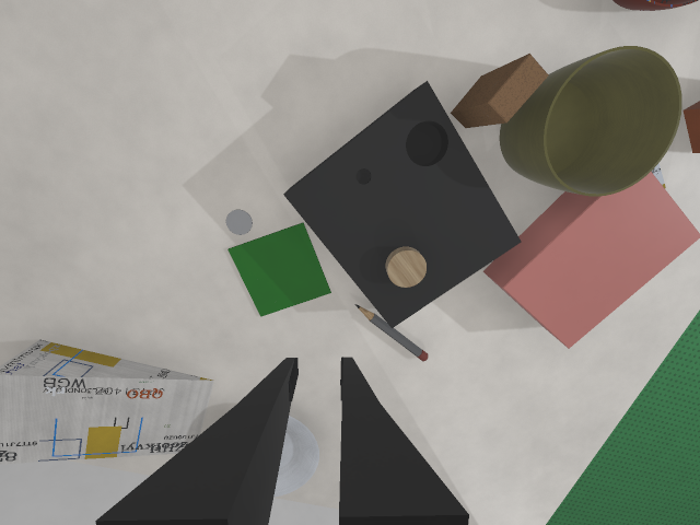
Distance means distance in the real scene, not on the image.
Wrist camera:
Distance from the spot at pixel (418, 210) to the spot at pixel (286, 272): 15 centimeters
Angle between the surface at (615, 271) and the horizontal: 0°
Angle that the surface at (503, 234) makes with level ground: 0°
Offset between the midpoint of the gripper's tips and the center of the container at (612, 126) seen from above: 23 centimeters
